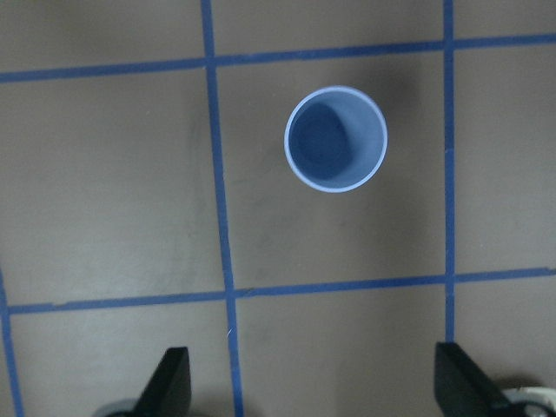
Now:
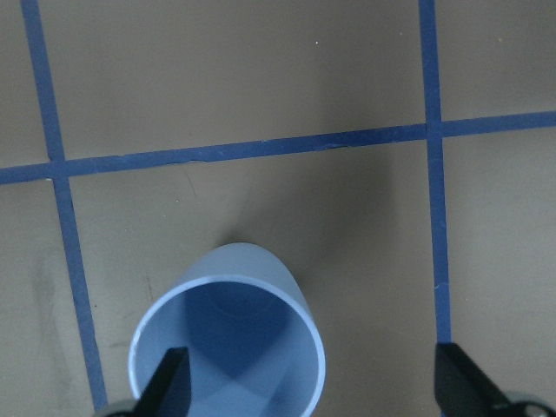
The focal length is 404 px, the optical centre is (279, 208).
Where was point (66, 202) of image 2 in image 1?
[213, 83]
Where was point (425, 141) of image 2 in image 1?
[442, 51]
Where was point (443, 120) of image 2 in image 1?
[455, 38]
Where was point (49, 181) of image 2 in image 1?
[204, 68]
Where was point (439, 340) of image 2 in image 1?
[446, 189]
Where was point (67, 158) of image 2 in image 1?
[216, 55]
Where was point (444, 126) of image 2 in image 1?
[455, 42]
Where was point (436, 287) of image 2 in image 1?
[446, 151]
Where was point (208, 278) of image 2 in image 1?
[330, 89]
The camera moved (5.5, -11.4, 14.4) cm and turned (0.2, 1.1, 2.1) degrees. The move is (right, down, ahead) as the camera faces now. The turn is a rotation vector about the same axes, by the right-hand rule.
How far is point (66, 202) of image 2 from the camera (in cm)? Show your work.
Same point in image 1: (213, 83)
Lens distortion: small
With the camera's turn undone = (213, 83) rotated by (-0.2, -1.1, -2.1) degrees = (201, 87)
Parallax in x = 201 - 66 = 135 px
Pixels from centre = 201 - 279 = -78 px
Depth = (focal length · move right - pixels from centre · move ahead) / parallax = (404 · 5.5 - (-78) · 14.4) / 135 = (2222 - (-1123.2)) / 135 = 3345.2 / 135 = 24.8 cm
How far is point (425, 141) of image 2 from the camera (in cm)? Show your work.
Same point in image 1: (442, 51)
Lens distortion: small
With the camera's turn undone = (442, 51) rotated by (-0.2, -1.1, -2.1) degrees = (427, 48)
Parallax in y = 48 - 141 = -93 px
Pixels from centre = 48 - 208 = -160 px
Depth = (focal length · move down - pixels from centre · move ahead) / parallax = (404 · (-11.4) - (-160) · 14.4) / (-93) = (-4605.6 - (-2304)) / (-93) = -2301.6 / (-93) = 24.7 cm
